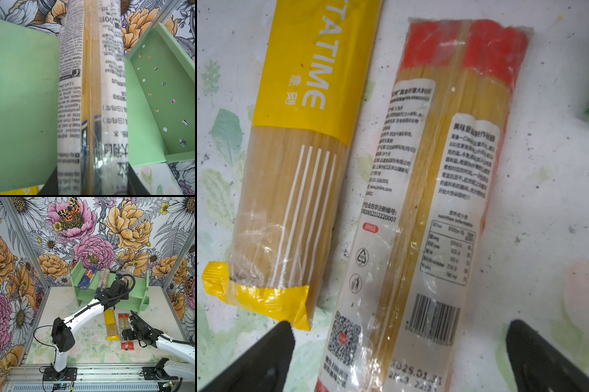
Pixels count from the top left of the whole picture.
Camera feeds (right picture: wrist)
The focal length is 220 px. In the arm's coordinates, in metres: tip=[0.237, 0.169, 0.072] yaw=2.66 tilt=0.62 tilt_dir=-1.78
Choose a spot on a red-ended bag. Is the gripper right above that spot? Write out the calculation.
Red-ended bag: pixel (432, 203)
Going straight down, the gripper lands at: (408, 307)
Offset right in the picture ≈ 0.015 m
Offset up in the picture ≈ 0.058 m
Picture right, in the arm's axes = (cos(yaw), sin(yaw)) = (cos(2.66), sin(2.66)) = (-0.886, 0.463)
Picture up, in the arm's axes = (-sin(yaw), cos(yaw)) = (-0.463, -0.886)
Move = offset right × picture right + offset up × picture up = 0.015 × (-0.886, 0.463) + 0.058 × (-0.463, -0.886) = (-0.040, -0.044) m
Goal = tip + move = (0.237, 0.169) + (-0.040, -0.044) = (0.197, 0.125) m
Distance to move = √((-0.040)² + (-0.044)²) = 0.059 m
Lined up (within 0.02 m)? 0.059 ≥ 0.02, so no
